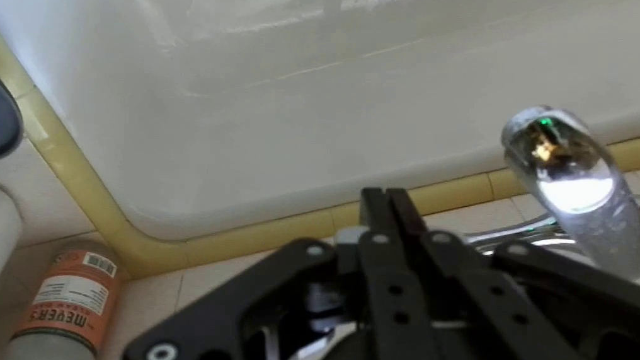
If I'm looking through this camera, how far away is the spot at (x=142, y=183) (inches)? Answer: about 17.6 in
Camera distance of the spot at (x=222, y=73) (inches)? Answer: about 20.3 in
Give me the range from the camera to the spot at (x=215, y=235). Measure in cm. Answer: about 46.9 cm
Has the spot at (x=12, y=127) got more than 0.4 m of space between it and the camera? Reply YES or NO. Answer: NO
